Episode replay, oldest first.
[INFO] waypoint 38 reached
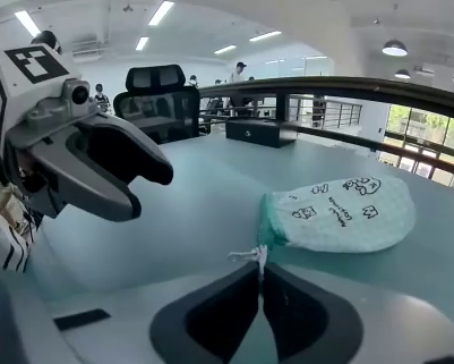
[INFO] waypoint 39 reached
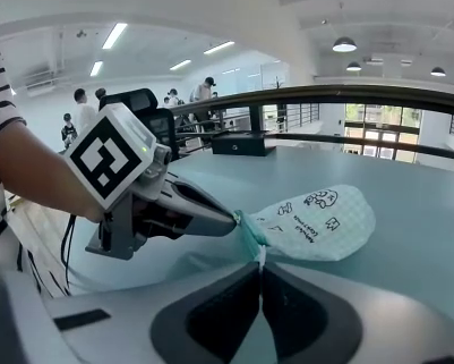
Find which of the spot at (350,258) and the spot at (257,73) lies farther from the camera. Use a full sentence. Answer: Between the spot at (350,258) and the spot at (257,73), the one lying at greater depth is the spot at (257,73).
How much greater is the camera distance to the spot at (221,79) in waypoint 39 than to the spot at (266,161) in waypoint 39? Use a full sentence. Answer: From the camera, the spot at (221,79) in waypoint 39 is more distant than the spot at (266,161) in waypoint 39 by 517.7cm.
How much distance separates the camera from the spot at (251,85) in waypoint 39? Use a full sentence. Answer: Relative to the camera, the spot at (251,85) in waypoint 39 sits at a depth of 533.6cm.
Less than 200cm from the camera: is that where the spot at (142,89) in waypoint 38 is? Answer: Yes
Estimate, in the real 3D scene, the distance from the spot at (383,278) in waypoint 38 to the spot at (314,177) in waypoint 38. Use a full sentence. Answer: The vector from the spot at (383,278) in waypoint 38 to the spot at (314,177) in waypoint 38 has a length of 26.2cm.
